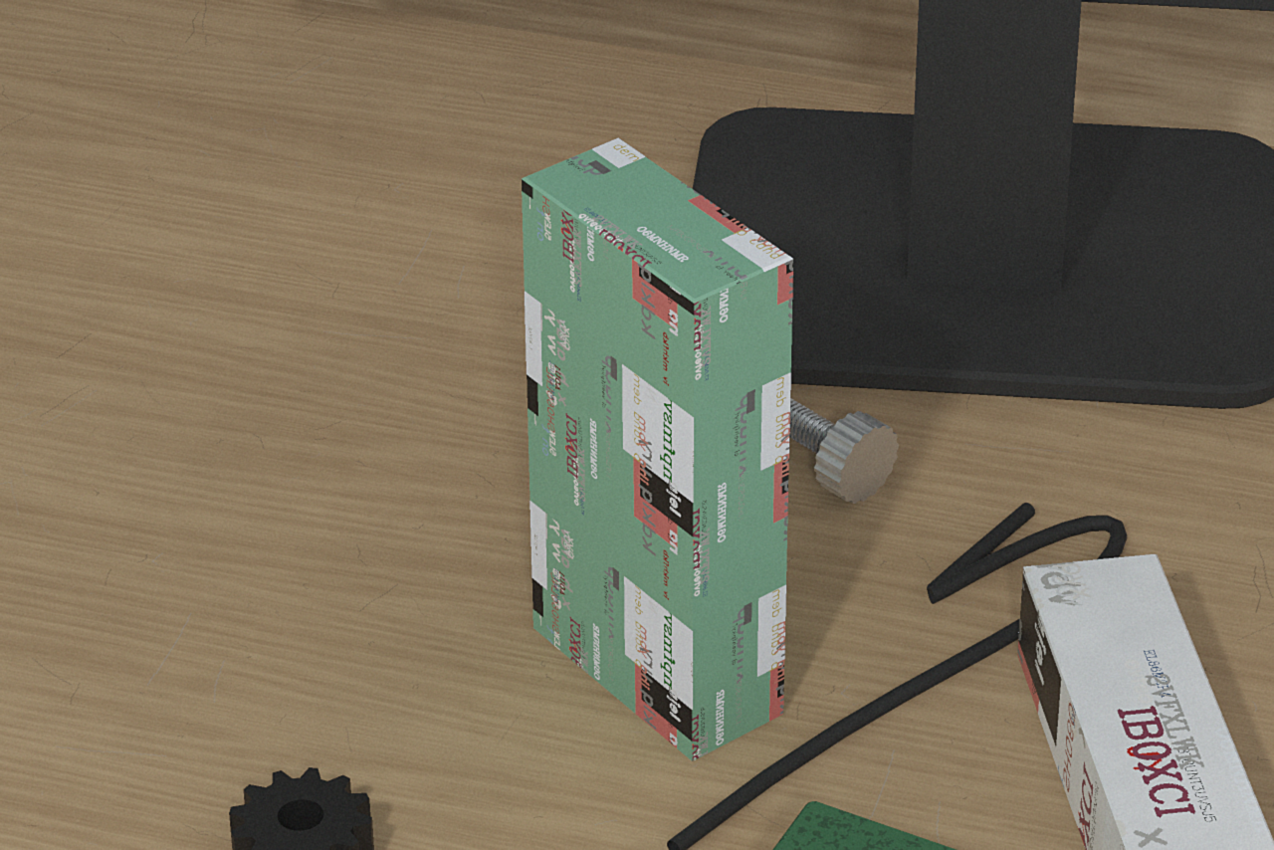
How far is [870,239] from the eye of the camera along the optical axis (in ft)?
4.703

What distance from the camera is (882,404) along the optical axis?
1368 mm

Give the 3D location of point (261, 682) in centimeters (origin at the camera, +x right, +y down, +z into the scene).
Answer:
(-11.9, 8.2, 125.0)

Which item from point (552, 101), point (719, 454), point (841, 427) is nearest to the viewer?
point (719, 454)

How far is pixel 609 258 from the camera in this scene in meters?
1.144

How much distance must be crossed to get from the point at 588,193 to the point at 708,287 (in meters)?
0.060

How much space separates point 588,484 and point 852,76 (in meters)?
0.550

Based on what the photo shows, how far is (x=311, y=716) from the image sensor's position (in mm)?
1237

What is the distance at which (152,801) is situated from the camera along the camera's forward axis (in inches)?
47.43

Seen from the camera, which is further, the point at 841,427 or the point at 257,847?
the point at 841,427

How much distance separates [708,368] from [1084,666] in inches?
6.26

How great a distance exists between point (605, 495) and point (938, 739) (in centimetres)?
13.1

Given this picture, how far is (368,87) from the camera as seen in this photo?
5.051ft

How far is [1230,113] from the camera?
5.480 feet

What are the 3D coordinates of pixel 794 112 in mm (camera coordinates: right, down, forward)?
(60, -119, 1504)

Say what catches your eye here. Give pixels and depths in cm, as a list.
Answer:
- bolt (846, 451): 130.7 cm

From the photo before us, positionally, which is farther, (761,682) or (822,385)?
(822,385)

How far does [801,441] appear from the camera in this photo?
1330mm
